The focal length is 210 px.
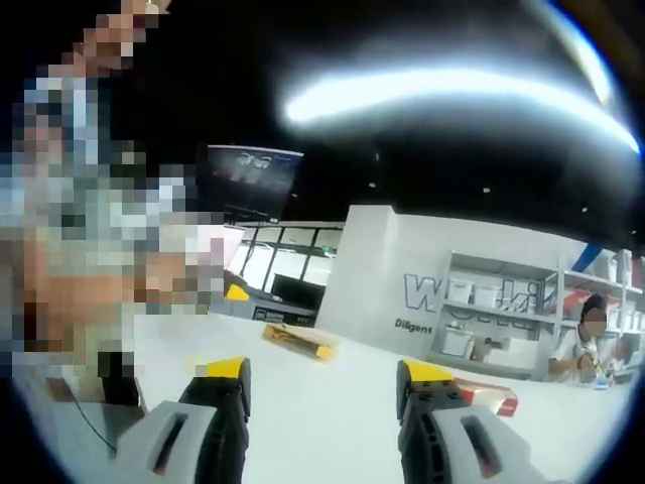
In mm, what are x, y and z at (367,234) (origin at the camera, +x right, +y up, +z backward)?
(611, 385, -3044)

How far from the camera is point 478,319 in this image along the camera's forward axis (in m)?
2.030

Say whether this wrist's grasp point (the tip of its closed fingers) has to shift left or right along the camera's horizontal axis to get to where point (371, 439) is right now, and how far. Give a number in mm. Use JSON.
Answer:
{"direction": "right", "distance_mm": 53}

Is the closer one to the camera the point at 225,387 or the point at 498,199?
the point at 225,387

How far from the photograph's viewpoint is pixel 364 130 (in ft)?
6.611

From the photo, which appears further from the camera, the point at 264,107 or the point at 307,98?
the point at 264,107

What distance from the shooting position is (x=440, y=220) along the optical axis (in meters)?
2.715

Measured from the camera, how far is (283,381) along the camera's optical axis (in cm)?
37.2

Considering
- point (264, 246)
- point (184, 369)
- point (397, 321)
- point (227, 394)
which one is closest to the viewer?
point (227, 394)

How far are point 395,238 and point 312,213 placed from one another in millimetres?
1821

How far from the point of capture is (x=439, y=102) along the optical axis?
1352 millimetres

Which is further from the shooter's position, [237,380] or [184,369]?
[184,369]

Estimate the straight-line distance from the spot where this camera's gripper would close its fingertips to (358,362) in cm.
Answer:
64.6

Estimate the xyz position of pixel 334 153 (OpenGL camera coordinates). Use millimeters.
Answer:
(113, 1383, -2500)

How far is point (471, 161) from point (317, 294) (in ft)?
10.000

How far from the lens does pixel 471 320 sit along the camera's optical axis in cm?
206.5

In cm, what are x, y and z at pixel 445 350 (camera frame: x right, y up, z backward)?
(121.2, -90.0, -175.7)

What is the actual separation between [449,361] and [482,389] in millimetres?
1955

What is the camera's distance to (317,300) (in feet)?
11.592

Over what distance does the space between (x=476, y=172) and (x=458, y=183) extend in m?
0.310

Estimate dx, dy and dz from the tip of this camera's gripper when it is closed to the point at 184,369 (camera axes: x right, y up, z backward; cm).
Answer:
(-24.4, -12.5, -13.5)

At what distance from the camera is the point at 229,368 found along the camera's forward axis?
89 mm

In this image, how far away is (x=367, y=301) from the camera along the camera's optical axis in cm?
272.3

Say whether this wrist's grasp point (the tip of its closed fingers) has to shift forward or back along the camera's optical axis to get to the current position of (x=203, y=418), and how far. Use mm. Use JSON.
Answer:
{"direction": "back", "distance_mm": 81}

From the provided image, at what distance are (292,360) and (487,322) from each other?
253.7cm

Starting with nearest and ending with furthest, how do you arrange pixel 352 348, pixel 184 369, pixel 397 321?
1. pixel 184 369
2. pixel 352 348
3. pixel 397 321

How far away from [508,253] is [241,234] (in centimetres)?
302.0
